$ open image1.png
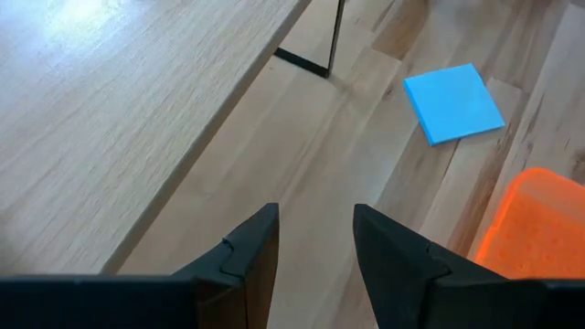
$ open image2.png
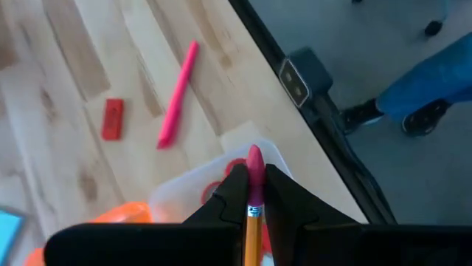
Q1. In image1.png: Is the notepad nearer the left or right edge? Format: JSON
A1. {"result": "right"}

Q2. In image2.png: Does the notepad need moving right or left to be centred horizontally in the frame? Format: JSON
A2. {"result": "right"}

